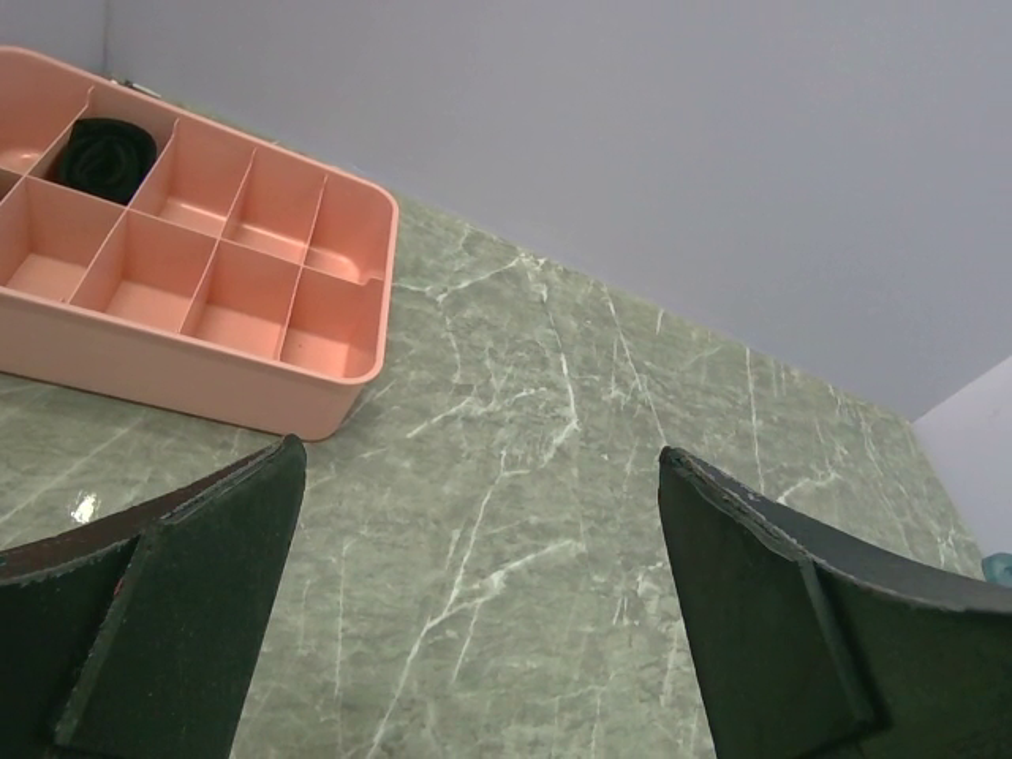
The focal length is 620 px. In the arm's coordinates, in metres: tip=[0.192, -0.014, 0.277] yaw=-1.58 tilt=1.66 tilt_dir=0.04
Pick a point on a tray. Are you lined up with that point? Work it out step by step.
Tray: pixel (226, 296)
Going straight down, the gripper lands at: (252, 743)
Offset right in the image ≈ -0.111 m
Offset up in the image ≈ 0.288 m
Image right, in the arm's axes = (cos(yaw), sin(yaw)) = (cos(-1.58), sin(-1.58)) = (-0.009, -1.000)
Image up, in the arm's axes = (-sin(yaw), cos(yaw)) = (1.000, -0.009)
Move = offset right * image right + offset up * image up = -0.111 * (-0.009, -1.000) + 0.288 * (1.000, -0.009) = (0.289, 0.108) m
Goal = tip + move = (0.192, -0.014) + (0.289, 0.108) = (0.481, 0.094) m
Length of the move = sqrt(0.289^2 + 0.108^2) = 0.309 m
Lined up (within 0.02 m)? 0.309 >= 0.02, so no
